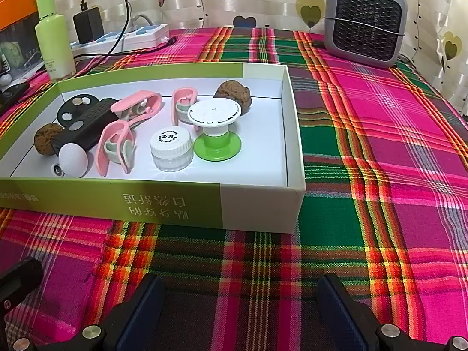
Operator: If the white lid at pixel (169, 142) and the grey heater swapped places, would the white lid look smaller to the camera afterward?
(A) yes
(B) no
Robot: A
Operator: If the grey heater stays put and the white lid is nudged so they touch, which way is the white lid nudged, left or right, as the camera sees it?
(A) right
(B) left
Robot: A
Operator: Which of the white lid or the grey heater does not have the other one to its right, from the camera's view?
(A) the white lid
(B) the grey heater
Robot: B
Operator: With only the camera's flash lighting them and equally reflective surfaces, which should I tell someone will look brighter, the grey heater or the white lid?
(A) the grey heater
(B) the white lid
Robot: B
